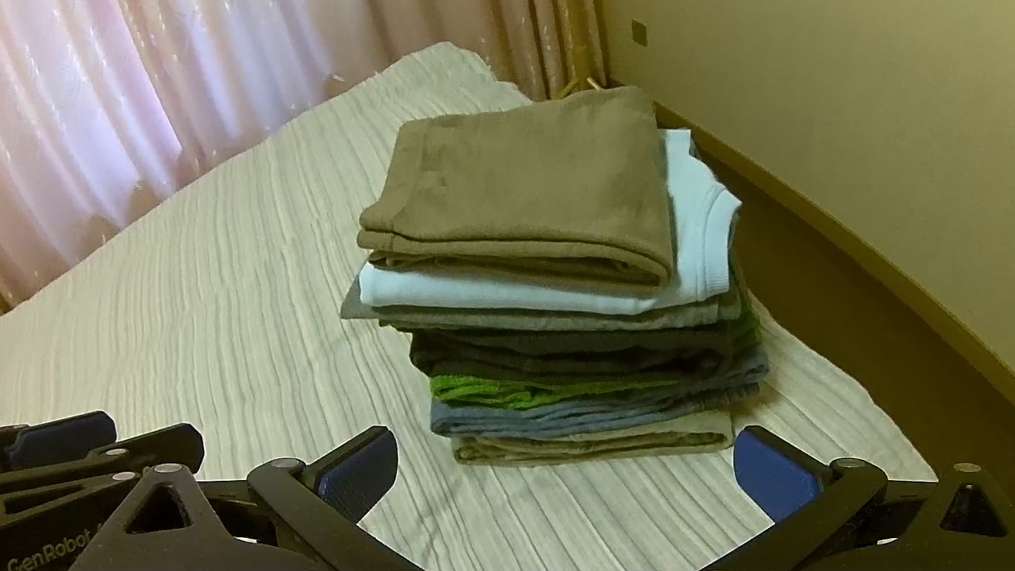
In this image, is the brown cloth near (552, 188) narrower than 5.4 in? Answer in JSON.
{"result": false}
Which one is closer to the lens, the brown cloth near (552, 188) or the garment near (707, 431), in this image? Answer in JSON.
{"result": "brown cloth"}
Any idea how far the garment near (707, 431) is from the brown cloth near (552, 188) in inches? Answer in JSON.
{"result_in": 10.3}
